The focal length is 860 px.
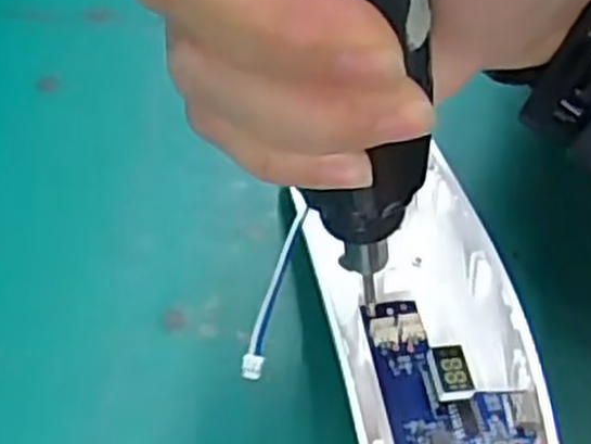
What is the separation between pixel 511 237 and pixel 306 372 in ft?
0.29

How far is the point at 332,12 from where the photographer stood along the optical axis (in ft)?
0.44

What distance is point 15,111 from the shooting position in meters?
0.32

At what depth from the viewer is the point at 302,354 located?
0.873 feet

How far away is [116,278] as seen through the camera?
0.29 m

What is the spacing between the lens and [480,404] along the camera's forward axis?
0.22m

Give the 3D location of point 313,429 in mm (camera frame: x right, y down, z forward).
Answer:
(5, 60, 258)

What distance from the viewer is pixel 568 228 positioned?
0.29 meters

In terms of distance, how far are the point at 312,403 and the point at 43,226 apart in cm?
11.3

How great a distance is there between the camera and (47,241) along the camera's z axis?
0.971 feet

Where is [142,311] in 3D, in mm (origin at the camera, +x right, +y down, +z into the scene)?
(-50, 28, 281)

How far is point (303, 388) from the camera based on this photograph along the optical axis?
0.26 meters

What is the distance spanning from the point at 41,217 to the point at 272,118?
174mm

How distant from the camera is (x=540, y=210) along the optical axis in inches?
11.67

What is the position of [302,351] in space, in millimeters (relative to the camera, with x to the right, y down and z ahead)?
(2, 39, 266)
